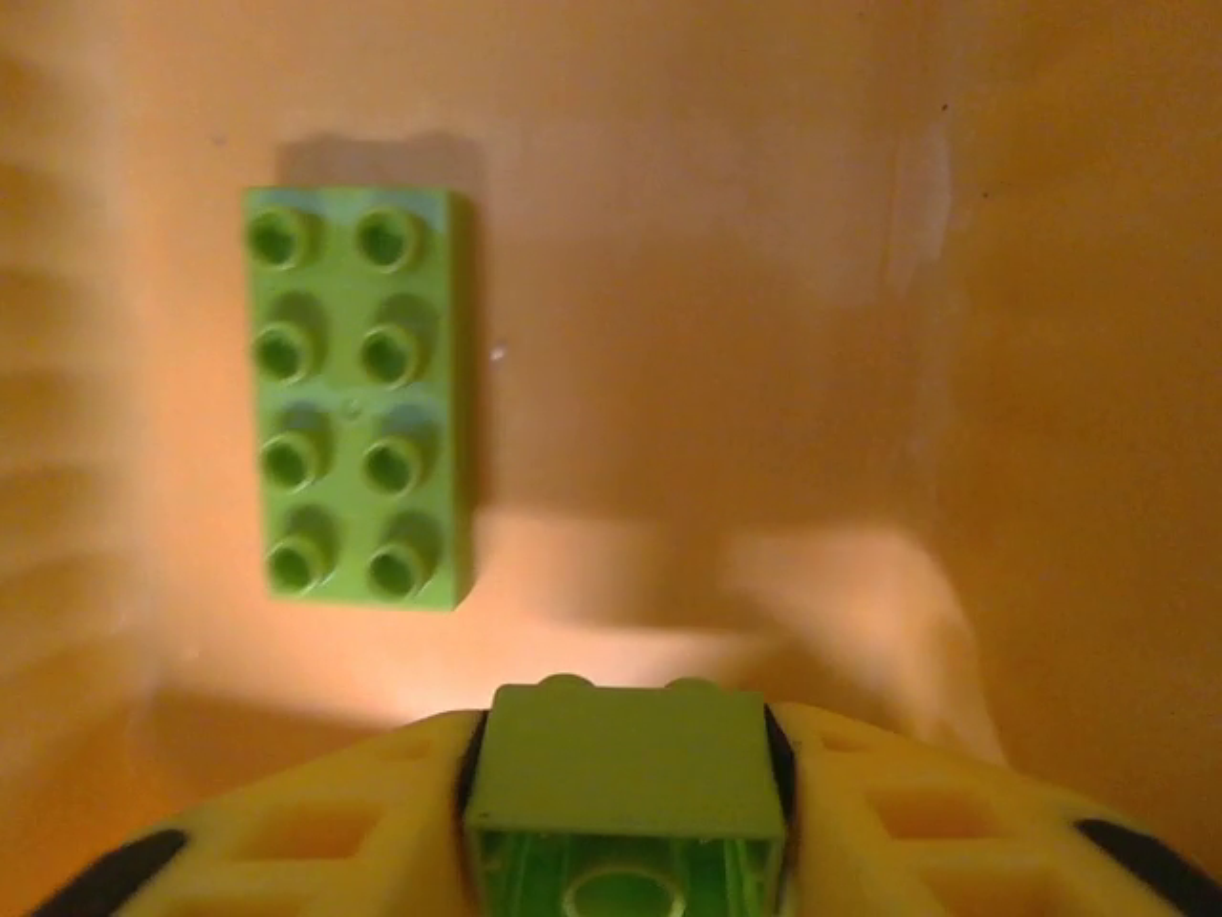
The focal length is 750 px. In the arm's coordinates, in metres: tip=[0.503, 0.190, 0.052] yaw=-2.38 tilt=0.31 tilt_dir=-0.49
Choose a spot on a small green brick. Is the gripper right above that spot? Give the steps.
Small green brick: at (621, 755)
Going straight down, the gripper lands at: (626, 742)
Gap right in the image ≈ 0.000 m
Gap up in the image ≈ 0.004 m
Image right, in the arm's axes = (cos(yaw), sin(yaw)) = (cos(-2.38), sin(-2.38)) = (-0.724, -0.690)
Image up, in the arm's axes = (-sin(yaw), cos(yaw)) = (0.690, -0.724)
Move = gap right * image right + gap up * image up = 0.000 * (-0.724, -0.690) + 0.004 * (0.690, -0.724) = (0.003, -0.003) m
Goal = tip + move = (0.503, 0.190) + (0.003, -0.003) = (0.506, 0.187) m
Distance to move = sqrt(0.003^2 + (-0.003)^2) = 0.004 m
Lined up (within 0.02 m)? 0.004 < 0.02, so yes
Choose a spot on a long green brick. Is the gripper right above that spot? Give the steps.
Long green brick: at (359, 396)
Going straight down, the gripper lands at: (626, 742)
Gap right in the image ≈ -0.041 m
Gap up in the image ≈ 0.041 m
Image right, in the arm's axes = (cos(yaw), sin(yaw)) = (cos(-2.38), sin(-2.38)) = (-0.724, -0.690)
Image up, in the arm's axes = (-sin(yaw), cos(yaw)) = (0.690, -0.724)
Move = gap right * image right + gap up * image up = -0.041 * (-0.724, -0.690) + 0.041 * (0.690, -0.724) = (0.058, -0.001) m
Goal = tip + move = (0.503, 0.190) + (0.058, -0.001) = (0.561, 0.189) m
Distance to move = sqrt(0.058^2 + (-0.001)^2) = 0.058 m
Lined up (within 0.02 m)? 0.058 >= 0.02, so no
